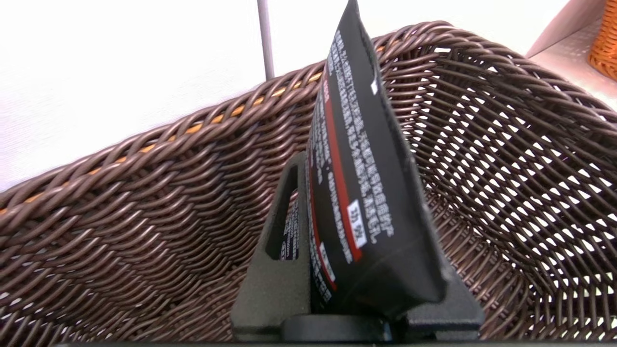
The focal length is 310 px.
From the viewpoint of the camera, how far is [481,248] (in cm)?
20.6

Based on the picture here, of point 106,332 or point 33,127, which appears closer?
point 33,127

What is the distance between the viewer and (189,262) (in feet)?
0.562

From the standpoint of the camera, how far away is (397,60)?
0.571ft

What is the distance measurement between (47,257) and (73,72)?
7.2cm

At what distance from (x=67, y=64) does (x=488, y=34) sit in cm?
27.4

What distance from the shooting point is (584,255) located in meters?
0.162

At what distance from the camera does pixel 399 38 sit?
16.7 cm

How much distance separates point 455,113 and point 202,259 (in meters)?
0.177

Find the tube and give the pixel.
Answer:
(366, 183)

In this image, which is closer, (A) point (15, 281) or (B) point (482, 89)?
(A) point (15, 281)

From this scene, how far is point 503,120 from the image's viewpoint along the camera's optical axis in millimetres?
173

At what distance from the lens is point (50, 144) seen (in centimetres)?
11.3

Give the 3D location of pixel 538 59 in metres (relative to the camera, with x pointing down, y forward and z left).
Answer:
(-0.129, 0.339, -0.254)

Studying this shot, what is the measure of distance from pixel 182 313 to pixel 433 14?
0.232 m

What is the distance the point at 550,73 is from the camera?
6.08 inches

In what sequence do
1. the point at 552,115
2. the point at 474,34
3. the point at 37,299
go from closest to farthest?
the point at 37,299 < the point at 552,115 < the point at 474,34

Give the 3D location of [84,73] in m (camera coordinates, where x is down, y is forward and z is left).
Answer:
(-0.034, 0.103, 0.075)
